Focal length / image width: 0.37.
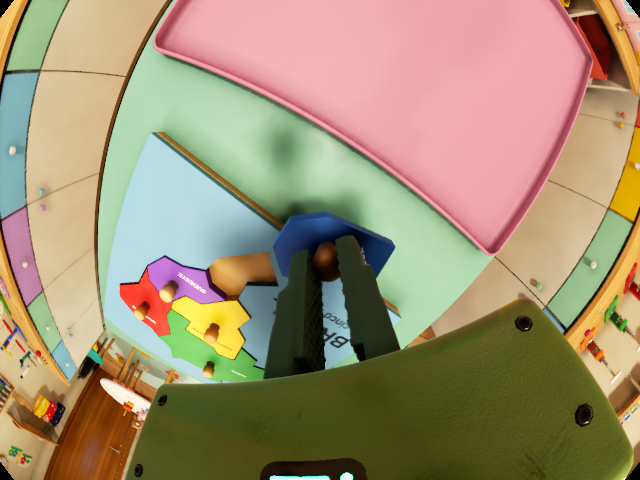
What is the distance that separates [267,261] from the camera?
21.3cm

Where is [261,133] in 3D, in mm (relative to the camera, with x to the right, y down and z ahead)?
(-47, -86, 173)

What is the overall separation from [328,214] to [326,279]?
0.038 metres

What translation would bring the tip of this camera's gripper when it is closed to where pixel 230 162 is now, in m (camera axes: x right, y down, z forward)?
(-0.080, -0.070, 0.036)

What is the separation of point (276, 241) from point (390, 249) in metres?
0.069

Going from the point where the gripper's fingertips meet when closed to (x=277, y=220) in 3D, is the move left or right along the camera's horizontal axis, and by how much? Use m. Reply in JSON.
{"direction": "left", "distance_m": 0.042}

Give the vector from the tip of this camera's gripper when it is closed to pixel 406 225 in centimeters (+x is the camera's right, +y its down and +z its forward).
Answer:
(7.8, -1.8, 6.6)

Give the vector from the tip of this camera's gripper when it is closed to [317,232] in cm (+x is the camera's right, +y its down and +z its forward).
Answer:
(-0.6, -0.8, -1.2)

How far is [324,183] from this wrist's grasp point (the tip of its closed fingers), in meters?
0.070

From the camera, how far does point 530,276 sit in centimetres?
73.3

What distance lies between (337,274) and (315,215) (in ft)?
0.121

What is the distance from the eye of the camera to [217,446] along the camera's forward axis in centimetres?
3.3

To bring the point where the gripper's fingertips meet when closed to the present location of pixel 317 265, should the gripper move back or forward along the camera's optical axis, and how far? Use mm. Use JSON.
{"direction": "back", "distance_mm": 27}

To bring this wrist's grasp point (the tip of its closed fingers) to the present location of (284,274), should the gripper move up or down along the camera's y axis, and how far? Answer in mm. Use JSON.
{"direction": "down", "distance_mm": 18}

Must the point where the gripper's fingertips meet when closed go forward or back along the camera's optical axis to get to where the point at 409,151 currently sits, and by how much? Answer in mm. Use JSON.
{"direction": "forward", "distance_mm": 32}

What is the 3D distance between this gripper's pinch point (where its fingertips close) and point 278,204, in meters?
0.077

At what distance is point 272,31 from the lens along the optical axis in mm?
130

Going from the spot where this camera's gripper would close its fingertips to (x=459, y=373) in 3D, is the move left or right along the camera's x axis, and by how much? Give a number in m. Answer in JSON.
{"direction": "right", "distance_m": 0.021}

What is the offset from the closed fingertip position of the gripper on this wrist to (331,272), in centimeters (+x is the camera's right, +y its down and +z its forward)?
(0.2, 1.3, -2.6)

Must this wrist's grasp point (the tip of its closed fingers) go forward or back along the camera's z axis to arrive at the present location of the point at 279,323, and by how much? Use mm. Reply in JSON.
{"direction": "back", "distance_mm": 64}
